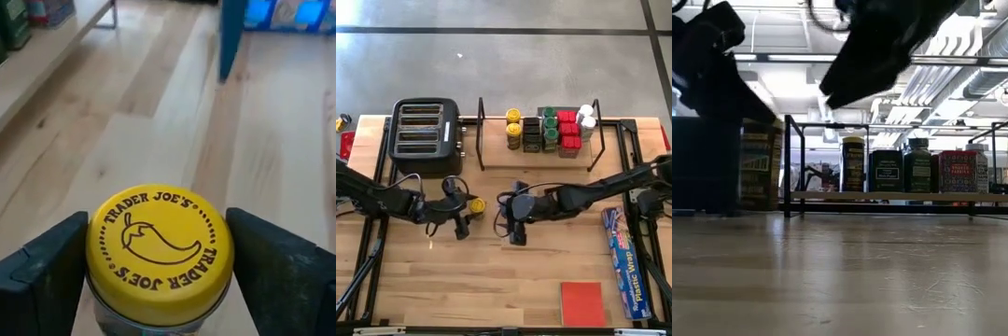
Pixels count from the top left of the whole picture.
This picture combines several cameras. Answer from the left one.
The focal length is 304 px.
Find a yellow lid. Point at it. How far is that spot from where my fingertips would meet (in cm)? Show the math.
Where the fingertips would meet: at (155, 224), depth ≈ 11.0 cm
Yellow lid: at (159, 244), depth ≈ 8.7 cm
Forward = object depth - fingertip depth = 8.7 - 11.0 = -2.3 cm
Right of the fingertips ≈ -0.1 cm
Down from the fingertips ≈ 0.2 cm
Total distance = √(forward² + right² + down²) = √((-2.3)² + (-0.1)² + 0.2²) = 2.3 cm
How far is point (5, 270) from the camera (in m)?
0.06
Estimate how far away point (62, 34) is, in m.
0.38
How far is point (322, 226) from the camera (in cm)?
23.2
